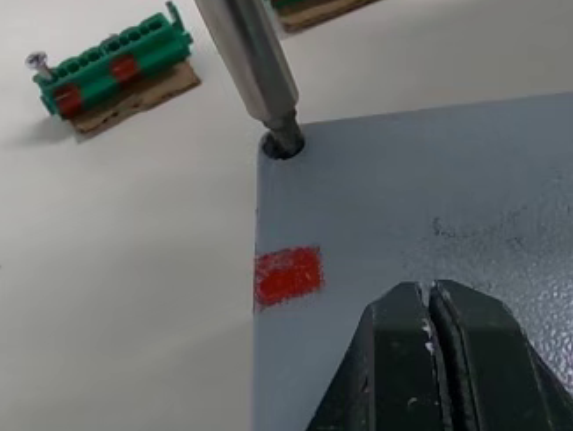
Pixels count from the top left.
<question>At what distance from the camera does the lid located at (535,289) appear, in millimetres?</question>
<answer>98 millimetres.</answer>
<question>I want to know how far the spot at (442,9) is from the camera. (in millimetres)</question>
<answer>209 millimetres.</answer>
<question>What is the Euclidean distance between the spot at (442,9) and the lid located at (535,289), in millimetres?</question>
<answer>134 millimetres.</answer>
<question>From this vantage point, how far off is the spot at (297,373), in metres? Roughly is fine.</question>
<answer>0.10 metres.</answer>
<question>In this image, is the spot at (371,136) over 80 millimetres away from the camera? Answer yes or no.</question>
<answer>Yes.</answer>
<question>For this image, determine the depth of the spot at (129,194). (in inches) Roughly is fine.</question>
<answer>7 inches.</answer>
